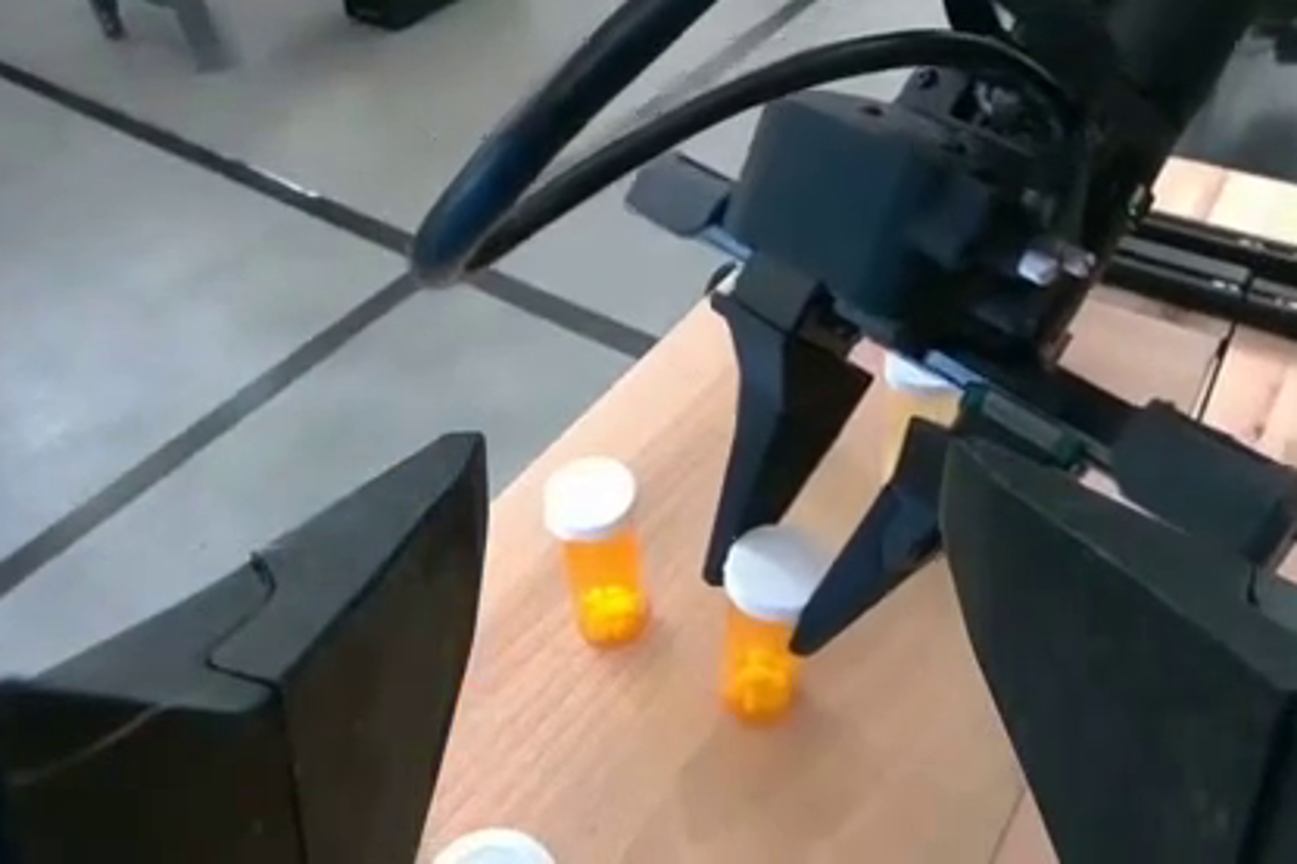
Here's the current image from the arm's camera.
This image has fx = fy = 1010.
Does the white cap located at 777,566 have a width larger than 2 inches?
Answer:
No
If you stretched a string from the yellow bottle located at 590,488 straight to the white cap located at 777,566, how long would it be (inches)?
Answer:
Approximately 2.3 inches.
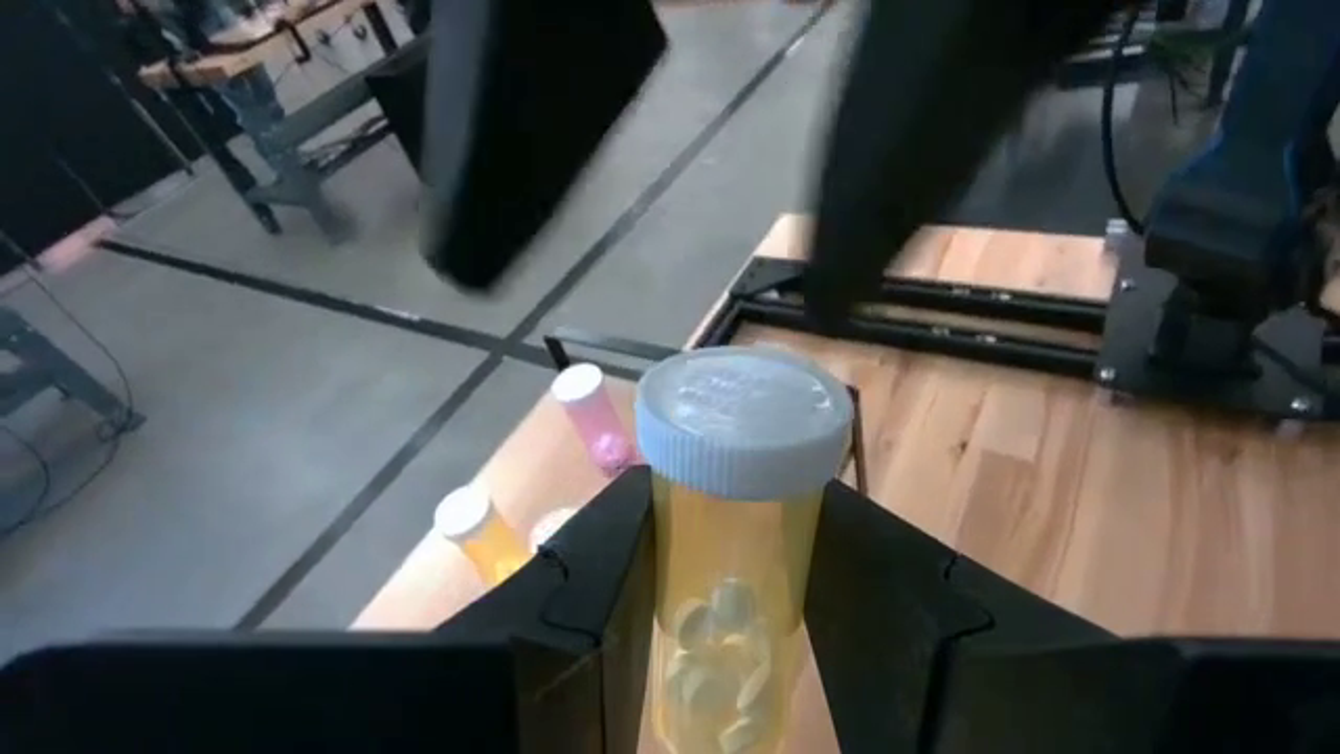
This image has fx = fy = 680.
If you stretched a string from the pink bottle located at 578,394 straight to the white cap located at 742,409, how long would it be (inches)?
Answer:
Approximately 10.2 inches.
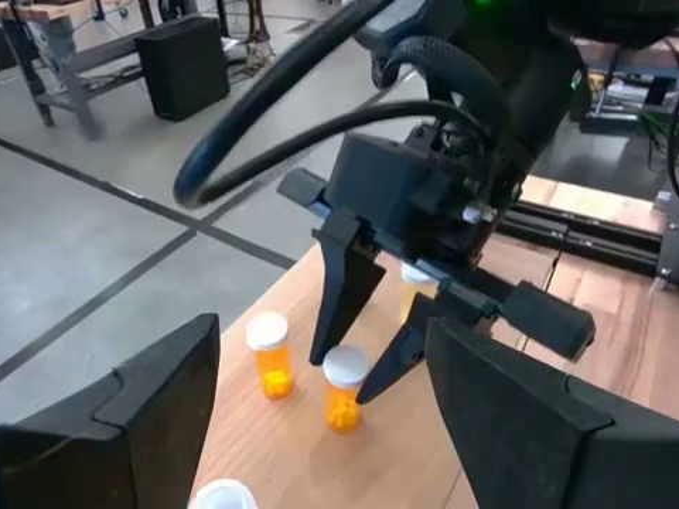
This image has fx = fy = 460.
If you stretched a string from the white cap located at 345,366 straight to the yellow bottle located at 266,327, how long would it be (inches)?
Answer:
Approximately 2.3 inches.
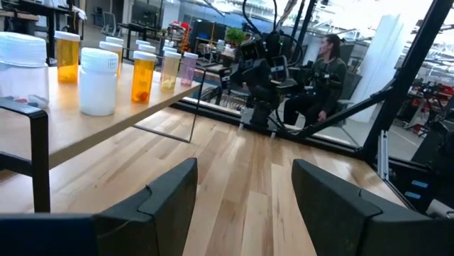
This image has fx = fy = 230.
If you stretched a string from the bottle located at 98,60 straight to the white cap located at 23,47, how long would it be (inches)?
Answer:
Approximately 2.1 inches.
